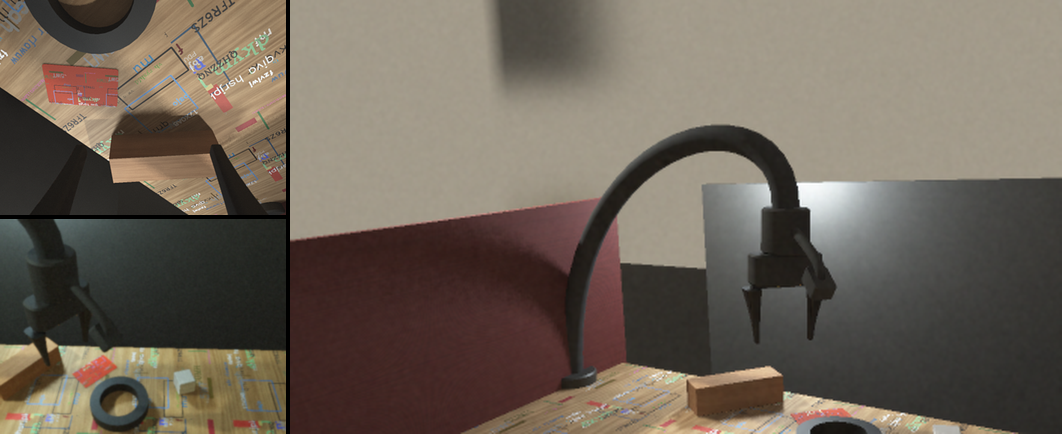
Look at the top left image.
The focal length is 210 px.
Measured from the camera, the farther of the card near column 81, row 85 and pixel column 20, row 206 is pixel column 20, row 206.
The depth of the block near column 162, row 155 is 27.2 cm.
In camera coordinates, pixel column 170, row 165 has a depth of 28.4 cm.
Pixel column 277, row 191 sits 41.5 cm from the camera.
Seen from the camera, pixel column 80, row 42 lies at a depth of 20.4 cm.
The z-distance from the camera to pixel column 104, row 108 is 28.0 cm.
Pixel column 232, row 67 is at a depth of 25.2 cm.
